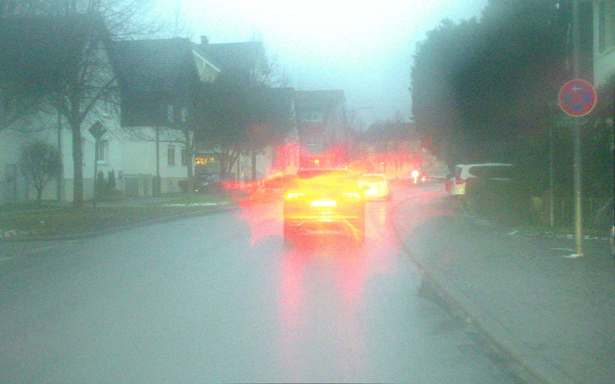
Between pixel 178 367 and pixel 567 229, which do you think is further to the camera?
pixel 567 229

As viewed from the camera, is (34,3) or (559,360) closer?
(559,360)

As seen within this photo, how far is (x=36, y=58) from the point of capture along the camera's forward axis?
98.0 feet

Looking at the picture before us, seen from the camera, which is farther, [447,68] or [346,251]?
[447,68]

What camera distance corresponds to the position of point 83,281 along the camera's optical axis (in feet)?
51.4

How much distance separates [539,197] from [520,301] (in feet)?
54.3

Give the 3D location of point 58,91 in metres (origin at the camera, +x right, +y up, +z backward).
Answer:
(-6.59, 2.56, -29.30)

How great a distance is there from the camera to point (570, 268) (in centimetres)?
1570

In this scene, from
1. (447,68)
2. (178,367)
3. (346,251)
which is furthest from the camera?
(447,68)

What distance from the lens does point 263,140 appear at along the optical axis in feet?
239

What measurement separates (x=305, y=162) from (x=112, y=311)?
1158 centimetres

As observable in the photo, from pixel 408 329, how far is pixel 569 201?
16036 millimetres

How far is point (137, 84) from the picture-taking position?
3935 centimetres

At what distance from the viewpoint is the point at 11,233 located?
1019 inches

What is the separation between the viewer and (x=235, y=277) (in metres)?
16.4

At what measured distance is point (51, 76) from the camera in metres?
29.5

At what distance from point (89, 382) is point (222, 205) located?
44.7 metres

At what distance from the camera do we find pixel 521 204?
2546cm

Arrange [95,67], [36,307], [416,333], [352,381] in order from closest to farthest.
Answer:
1. [352,381]
2. [416,333]
3. [36,307]
4. [95,67]

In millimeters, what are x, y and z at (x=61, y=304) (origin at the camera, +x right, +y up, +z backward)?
(-2835, -1339, -12744)

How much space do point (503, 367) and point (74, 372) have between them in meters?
3.42

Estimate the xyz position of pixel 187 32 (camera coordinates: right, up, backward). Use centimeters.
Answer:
(-435, 572, -4043)

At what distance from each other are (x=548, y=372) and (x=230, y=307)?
17.0 feet
